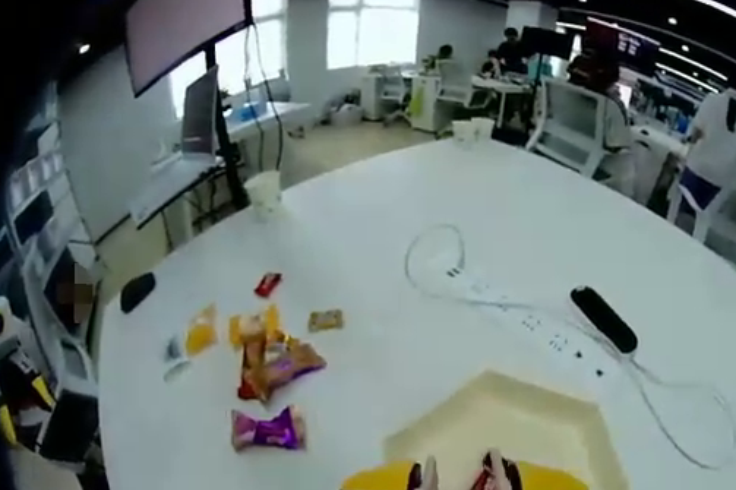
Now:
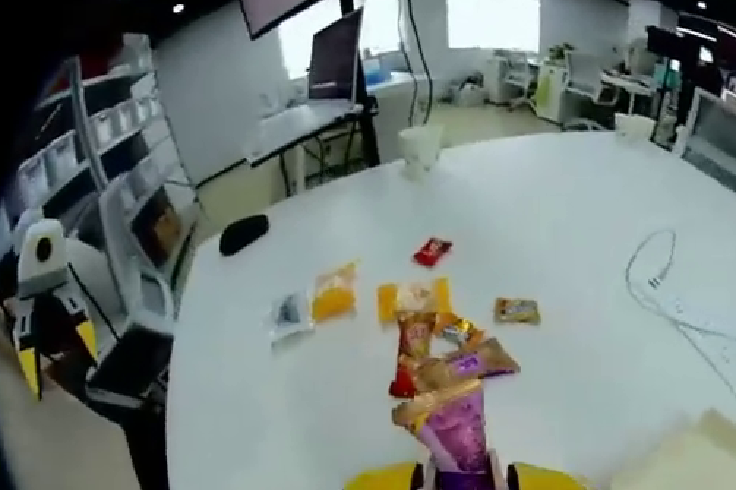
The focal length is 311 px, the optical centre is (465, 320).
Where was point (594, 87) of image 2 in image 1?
[466, 92]
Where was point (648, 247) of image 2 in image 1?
[456, 243]
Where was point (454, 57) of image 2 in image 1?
[333, 78]
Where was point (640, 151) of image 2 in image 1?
[478, 152]
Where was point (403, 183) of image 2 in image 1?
[251, 227]
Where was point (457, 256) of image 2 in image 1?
[286, 285]
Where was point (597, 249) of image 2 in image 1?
[403, 254]
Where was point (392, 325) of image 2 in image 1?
[239, 346]
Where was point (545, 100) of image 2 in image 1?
[419, 111]
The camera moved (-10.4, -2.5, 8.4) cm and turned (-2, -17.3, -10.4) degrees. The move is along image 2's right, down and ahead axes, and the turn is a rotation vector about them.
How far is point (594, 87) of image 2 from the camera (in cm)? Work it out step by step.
Match in image 1: (466, 92)
Lens distortion: too large to triangulate
Estimated depth ≈ 239.1 cm
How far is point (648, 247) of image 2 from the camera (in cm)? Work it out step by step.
Match in image 1: (456, 243)
Lens distortion: too large to triangulate
Estimated depth ≈ 36.9 cm
